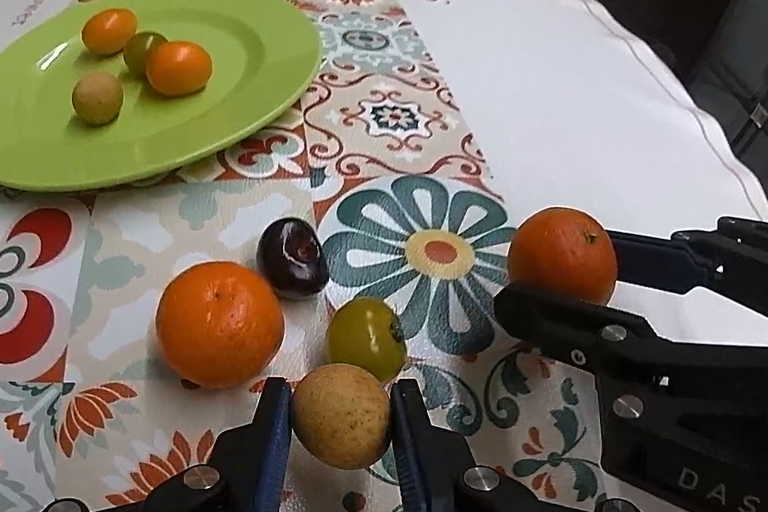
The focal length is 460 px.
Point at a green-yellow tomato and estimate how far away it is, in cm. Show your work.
Position in the image: (364, 332)
Opposite edges: (330, 322), (406, 350)
Span in the image = sqrt((406 - 330)^2 + (350 - 322)^2) = 81 px
True span: about 2.6 cm
Distance from the camera = focal length * true span / span in the image = 460 * 2.6 / 81 = 14.8 cm
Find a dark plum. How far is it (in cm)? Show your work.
Position in the image: (291, 260)
Opposite edges: (275, 220), (304, 298)
Span in the image = sqrt((304 - 275)^2 + (298 - 220)^2) = 83 px
True span: about 2.9 cm
Distance from the camera = focal length * true span / span in the image = 460 * 2.9 / 83 = 16.1 cm
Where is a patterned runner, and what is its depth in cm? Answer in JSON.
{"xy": [405, 117], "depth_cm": 24.0}
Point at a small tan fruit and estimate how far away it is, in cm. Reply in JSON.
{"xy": [342, 414], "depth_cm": 10.6}
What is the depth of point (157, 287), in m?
0.168
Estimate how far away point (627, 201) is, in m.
0.230
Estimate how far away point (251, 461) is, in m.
0.083
